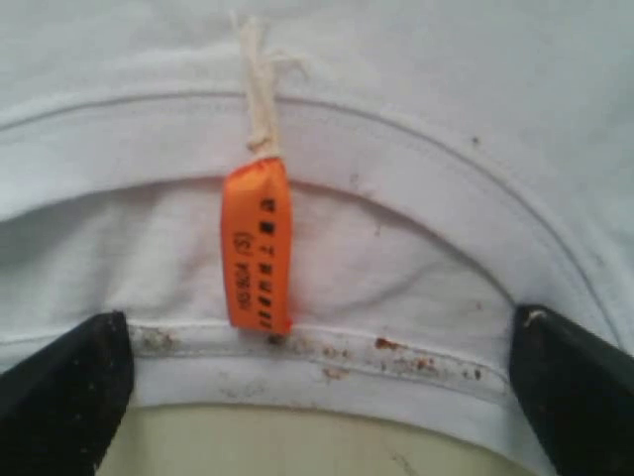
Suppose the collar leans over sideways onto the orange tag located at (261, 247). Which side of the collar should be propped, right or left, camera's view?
left
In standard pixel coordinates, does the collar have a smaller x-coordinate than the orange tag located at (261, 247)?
no
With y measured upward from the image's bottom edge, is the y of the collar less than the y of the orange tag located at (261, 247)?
no
